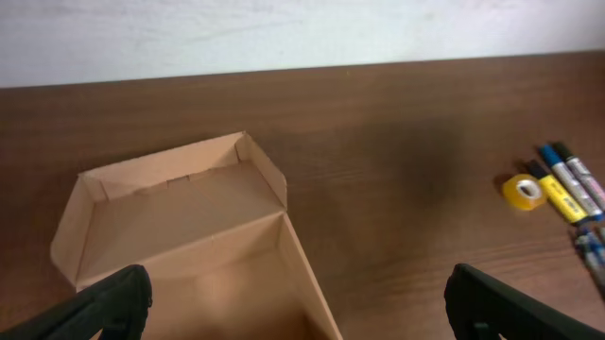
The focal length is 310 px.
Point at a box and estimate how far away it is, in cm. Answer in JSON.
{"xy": [175, 211], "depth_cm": 33.7}
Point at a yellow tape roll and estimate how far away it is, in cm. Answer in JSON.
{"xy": [522, 192], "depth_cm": 46.5}
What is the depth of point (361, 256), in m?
0.40
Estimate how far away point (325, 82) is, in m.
0.56
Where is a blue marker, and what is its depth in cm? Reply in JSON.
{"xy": [553, 161], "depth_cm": 51.7}
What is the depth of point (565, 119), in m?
0.59
